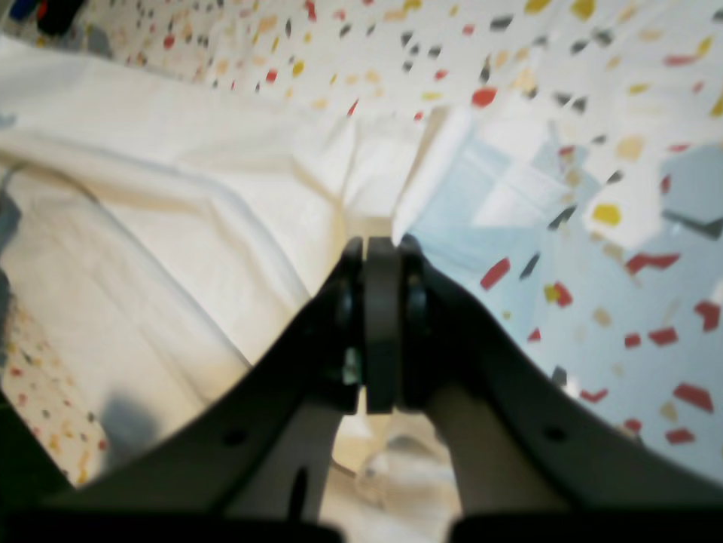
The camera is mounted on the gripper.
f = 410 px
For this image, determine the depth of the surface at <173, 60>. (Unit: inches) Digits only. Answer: 14.4
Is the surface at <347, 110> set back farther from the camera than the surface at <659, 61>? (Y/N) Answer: Y
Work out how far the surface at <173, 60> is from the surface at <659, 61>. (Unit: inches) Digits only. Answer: 14.2
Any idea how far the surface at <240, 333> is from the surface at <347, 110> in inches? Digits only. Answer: 6.6
